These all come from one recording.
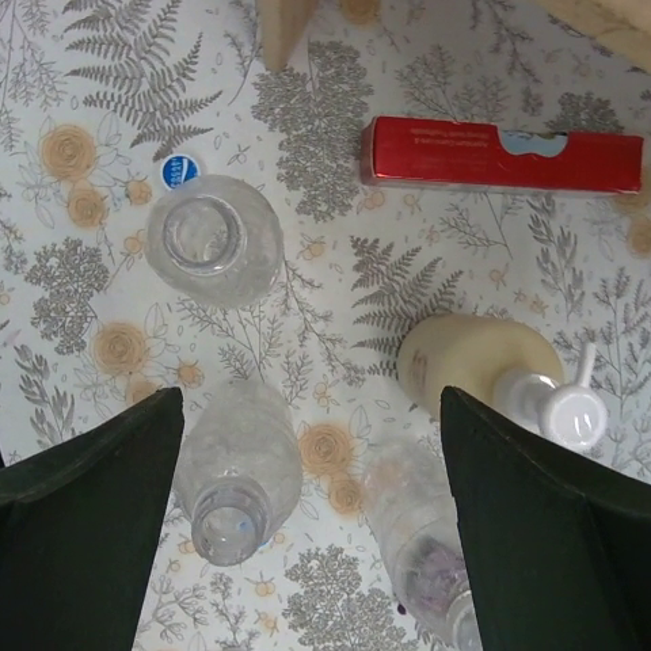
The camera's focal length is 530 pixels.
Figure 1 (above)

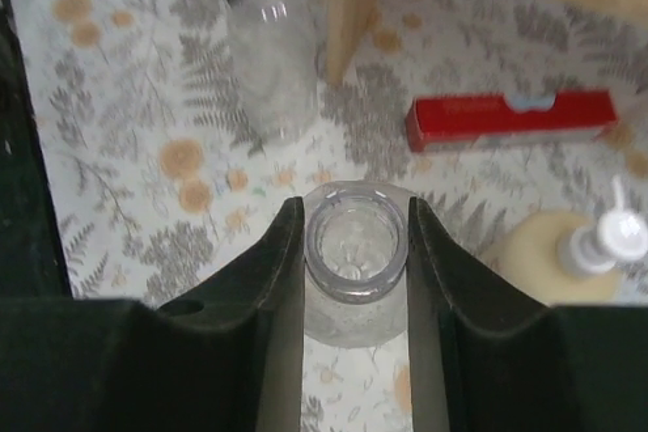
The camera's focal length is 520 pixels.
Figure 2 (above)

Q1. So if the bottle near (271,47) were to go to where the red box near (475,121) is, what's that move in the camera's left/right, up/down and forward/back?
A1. right: 0.163m; down: 0.046m; forward: 0.104m

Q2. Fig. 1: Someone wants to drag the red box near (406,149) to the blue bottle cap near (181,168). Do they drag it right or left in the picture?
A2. left

